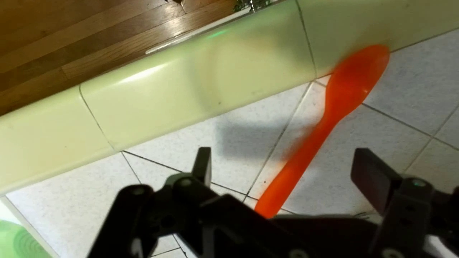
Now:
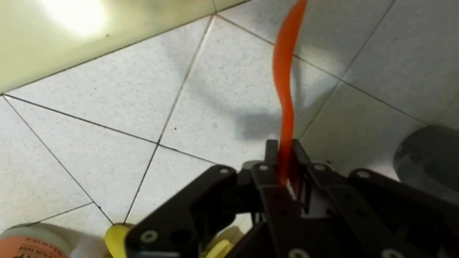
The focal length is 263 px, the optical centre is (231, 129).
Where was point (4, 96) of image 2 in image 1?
[122, 152]
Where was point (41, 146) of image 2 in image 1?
hidden
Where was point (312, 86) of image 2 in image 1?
[402, 143]
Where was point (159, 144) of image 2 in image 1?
[247, 195]
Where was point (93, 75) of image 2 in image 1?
[198, 134]
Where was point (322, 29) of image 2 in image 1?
[416, 91]
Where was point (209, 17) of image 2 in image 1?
[308, 83]
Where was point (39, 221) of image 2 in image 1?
out of view
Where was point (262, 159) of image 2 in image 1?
[346, 212]
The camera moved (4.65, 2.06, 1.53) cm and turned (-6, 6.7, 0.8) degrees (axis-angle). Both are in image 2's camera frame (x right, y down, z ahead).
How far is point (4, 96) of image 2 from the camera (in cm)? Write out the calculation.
Match in image 1: (122, 152)
Lens distortion: small
Corrected for the turn = (122, 152) rotated by (6, -6.7, -0.8) degrees = (85, 127)
Disparity in x = 85 - 4 = 81 px
Pixels from centre = 85 - 231 = -146 px
Depth = (focal length * move right - pixels from centre * move ahead) / disparity = (263 * 4.65 - (-146) * 1.53) / 81 = (1222.95 - (-223.38)) / 81 = 1446.33 / 81 = 17.9 cm
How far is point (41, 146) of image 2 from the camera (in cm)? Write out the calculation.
Match in image 1: hidden, so can't triangulate
Depth: about 19.9 cm
